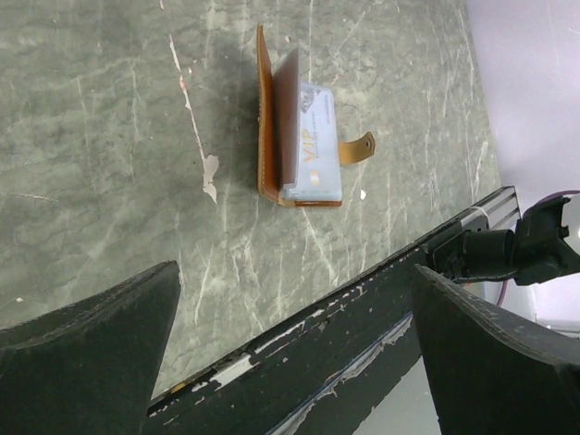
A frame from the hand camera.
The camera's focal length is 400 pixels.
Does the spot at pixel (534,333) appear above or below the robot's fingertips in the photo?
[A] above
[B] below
[B] below

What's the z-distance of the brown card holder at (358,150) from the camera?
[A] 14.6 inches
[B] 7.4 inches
[A] 14.6 inches

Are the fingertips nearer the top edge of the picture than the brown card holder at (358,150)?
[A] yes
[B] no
[B] no

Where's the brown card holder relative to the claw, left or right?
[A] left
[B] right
[B] right

